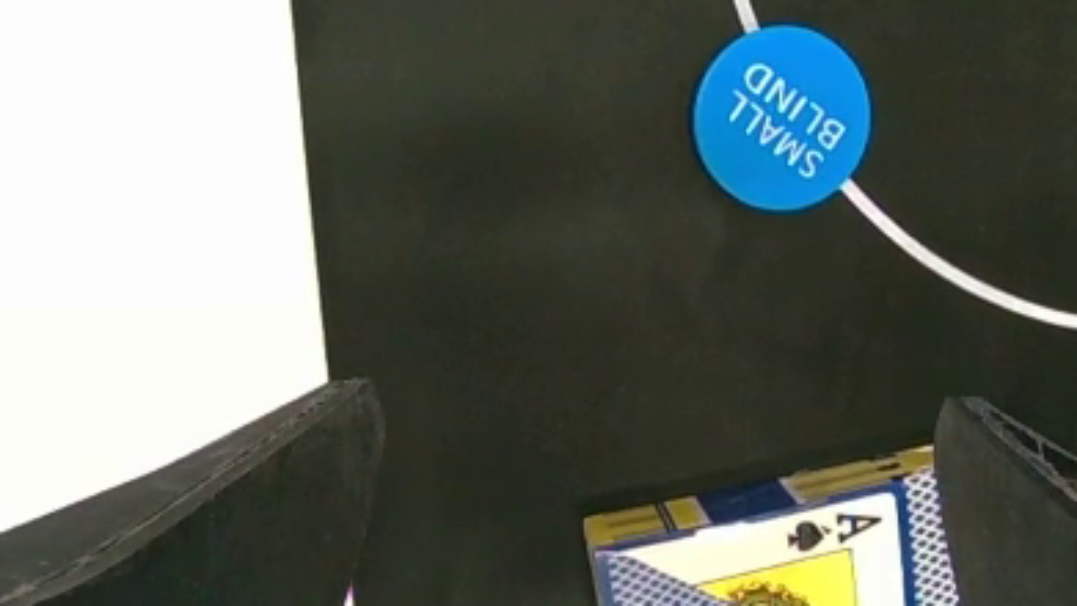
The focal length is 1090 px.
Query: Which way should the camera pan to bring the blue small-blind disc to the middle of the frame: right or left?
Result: right
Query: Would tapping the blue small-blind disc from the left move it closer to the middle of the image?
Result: no
